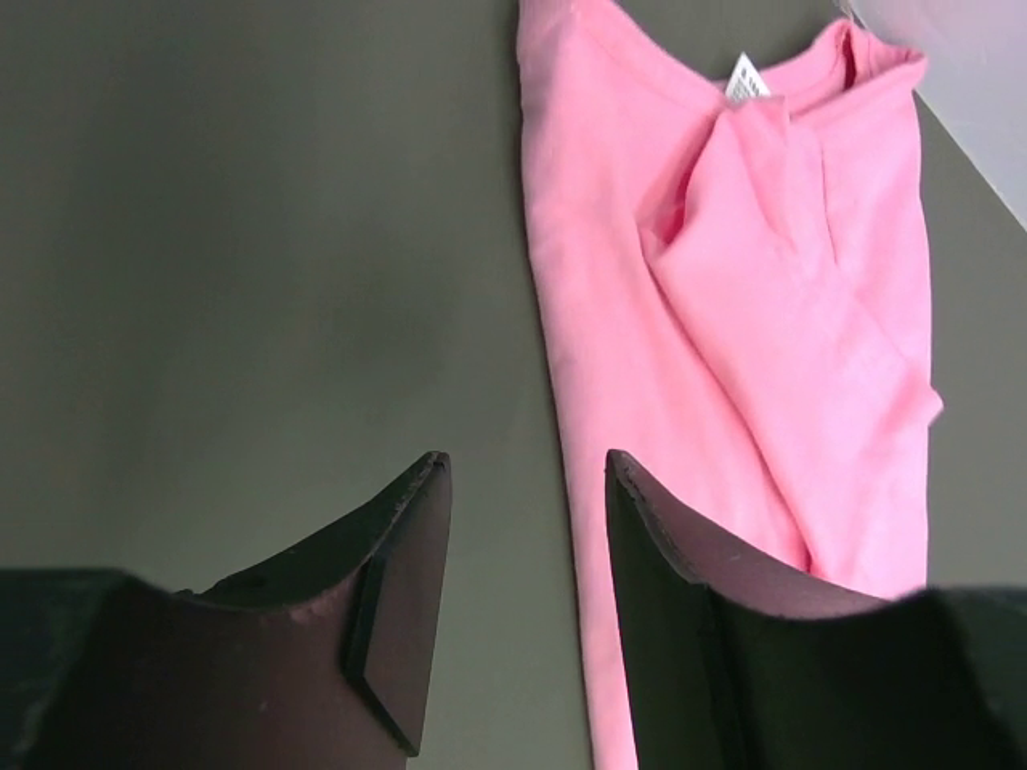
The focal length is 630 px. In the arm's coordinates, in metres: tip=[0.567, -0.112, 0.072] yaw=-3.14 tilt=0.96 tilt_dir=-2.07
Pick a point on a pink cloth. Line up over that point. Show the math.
Pink cloth: at (729, 255)
Going straight down, the gripper lands at: (440, 441)
Gap right in the picture ~ 0.107 m
Gap up in the picture ~ 0.061 m
Picture right, in the arm's axes = (cos(yaw), sin(yaw)) = (cos(-3.14), sin(-3.14)) = (-1.000, -0.002)
Picture up, in the arm's axes = (-sin(yaw), cos(yaw)) = (0.002, -1.000)
Move = gap right * picture right + gap up * picture up = 0.107 * (-1.000, -0.002) + 0.061 * (0.002, -1.000) = (-0.107, -0.061) m
New position = tip + move = (0.567, -0.112) + (-0.107, -0.061) = (0.460, -0.173) m
Distance to move = sqrt((-0.107)**2 + (-0.061)**2) = 0.123 m
Lined up before moving (within 0.02 m)? 0.123 >= 0.02, so no
